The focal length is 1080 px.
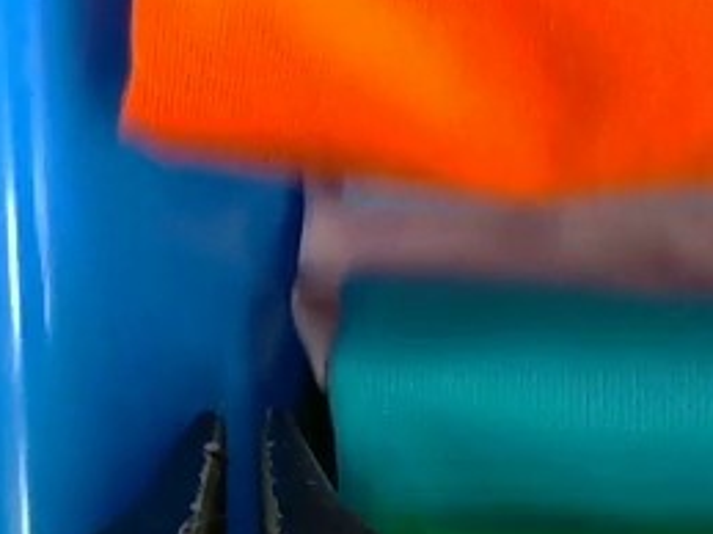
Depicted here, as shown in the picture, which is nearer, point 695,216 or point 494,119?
point 494,119

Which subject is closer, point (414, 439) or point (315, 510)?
point (315, 510)

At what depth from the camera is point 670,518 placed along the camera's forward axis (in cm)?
15.9

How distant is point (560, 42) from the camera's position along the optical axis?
10.6 centimetres

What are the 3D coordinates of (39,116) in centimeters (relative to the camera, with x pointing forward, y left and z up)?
(11.4, 3.4, 1.6)

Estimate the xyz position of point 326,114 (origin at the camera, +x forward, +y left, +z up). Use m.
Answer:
(0.111, 0.003, 0.015)

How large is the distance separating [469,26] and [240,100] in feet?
0.077

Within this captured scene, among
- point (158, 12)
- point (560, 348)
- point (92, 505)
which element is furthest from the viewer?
point (560, 348)

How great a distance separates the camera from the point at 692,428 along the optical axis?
0.508ft

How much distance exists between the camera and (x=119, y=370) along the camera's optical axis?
0.131 m

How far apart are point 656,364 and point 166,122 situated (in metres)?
0.082

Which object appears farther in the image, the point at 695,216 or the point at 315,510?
the point at 695,216

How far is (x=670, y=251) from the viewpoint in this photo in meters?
0.183

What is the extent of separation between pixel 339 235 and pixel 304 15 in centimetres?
8.0

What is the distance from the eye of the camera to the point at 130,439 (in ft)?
0.441

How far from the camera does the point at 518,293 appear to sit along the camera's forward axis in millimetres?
169

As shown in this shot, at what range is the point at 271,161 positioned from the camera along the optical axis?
0.117 m

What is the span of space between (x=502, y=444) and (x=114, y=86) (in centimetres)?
7.5

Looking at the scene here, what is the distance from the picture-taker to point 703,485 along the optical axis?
156mm

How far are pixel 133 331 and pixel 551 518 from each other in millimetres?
69

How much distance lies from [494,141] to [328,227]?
0.071 m

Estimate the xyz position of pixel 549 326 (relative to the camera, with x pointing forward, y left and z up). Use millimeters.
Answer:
(161, -28, -9)

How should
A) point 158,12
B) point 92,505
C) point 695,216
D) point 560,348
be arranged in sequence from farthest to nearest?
point 695,216, point 560,348, point 92,505, point 158,12
